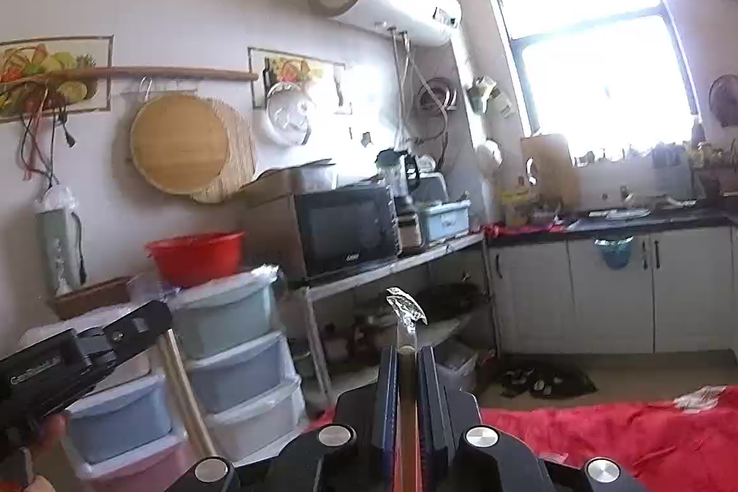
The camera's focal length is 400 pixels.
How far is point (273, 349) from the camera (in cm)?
105.5
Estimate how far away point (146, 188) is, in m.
1.058
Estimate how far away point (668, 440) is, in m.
0.419
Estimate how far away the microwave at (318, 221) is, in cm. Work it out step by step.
Actual size ≈ 25.8 cm
Edge pixels: (312, 192), (329, 275)
Apparent size = √((329 − 312)² + (275 − 192)²) = 85 px
Distance = focal length × actual size ÷ apparent size = 400 × 25.8 ÷ 85 = 121.4 cm
